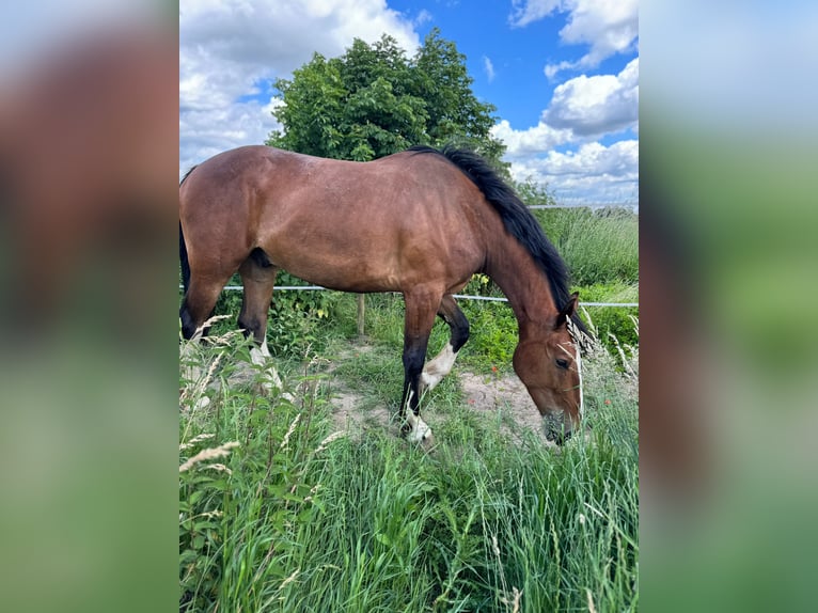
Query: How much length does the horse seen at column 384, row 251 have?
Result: about 2.250 meters
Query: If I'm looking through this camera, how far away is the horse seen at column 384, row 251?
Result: about 2.775 meters
